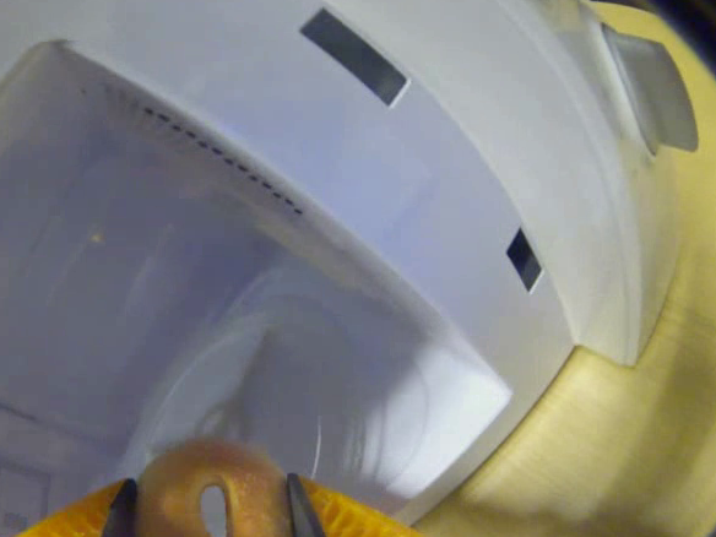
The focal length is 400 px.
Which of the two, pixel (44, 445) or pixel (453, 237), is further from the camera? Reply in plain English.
Pixel (44, 445) is the more distant one.
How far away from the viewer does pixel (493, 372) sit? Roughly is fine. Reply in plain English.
Estimated at 0.13 m.
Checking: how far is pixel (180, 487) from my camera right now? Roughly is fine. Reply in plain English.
0.09 m, roughly.
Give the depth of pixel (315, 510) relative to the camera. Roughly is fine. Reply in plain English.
It's about 0.10 m away.
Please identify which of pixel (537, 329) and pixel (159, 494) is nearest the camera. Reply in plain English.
Pixel (159, 494).
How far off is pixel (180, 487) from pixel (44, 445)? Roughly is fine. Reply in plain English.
Roughly 0.19 m.
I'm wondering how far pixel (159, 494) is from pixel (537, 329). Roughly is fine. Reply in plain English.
roughly 0.14 m
